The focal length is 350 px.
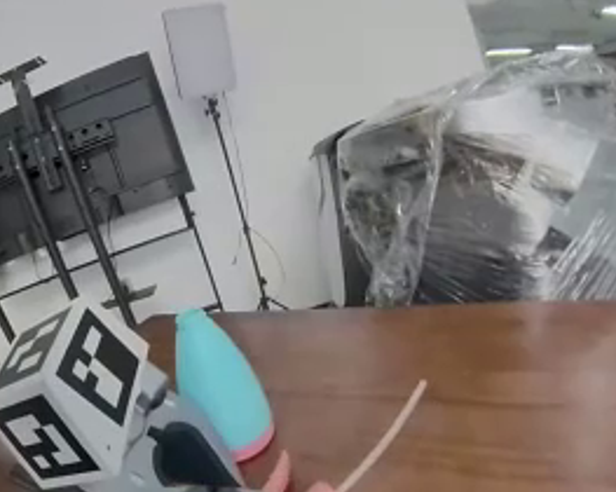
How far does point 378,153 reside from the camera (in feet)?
2.342

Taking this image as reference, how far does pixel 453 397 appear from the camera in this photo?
323 millimetres

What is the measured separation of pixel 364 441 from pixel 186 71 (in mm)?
1528

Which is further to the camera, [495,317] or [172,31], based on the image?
[172,31]

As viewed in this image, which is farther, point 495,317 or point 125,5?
point 125,5

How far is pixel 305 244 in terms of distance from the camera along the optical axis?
188.8 centimetres

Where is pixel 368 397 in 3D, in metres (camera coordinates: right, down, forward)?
(0.067, 0.151, 0.348)

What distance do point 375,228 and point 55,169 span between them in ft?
4.232

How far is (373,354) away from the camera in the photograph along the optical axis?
423mm

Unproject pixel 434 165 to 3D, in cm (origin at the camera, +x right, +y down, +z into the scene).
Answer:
(19.3, -12.4, 55.4)

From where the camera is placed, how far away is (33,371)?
120 mm

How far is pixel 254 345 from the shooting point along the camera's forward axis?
19.92 inches

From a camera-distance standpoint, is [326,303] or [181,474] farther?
[326,303]

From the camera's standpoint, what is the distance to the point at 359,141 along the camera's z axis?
770 millimetres

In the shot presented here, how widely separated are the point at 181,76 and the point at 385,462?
155.1cm

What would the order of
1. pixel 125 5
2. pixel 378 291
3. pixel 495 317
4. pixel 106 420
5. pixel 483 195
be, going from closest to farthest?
pixel 106 420 → pixel 495 317 → pixel 483 195 → pixel 378 291 → pixel 125 5

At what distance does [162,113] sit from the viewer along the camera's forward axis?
1.458m

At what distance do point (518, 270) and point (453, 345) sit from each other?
0.259 meters

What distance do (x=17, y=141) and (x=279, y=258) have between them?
4.462 feet

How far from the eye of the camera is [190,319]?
27.7 cm

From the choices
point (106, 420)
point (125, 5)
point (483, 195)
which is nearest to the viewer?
point (106, 420)

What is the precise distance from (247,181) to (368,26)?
1127 millimetres

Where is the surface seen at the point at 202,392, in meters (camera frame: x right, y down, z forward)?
(-0.085, 0.122, 0.270)
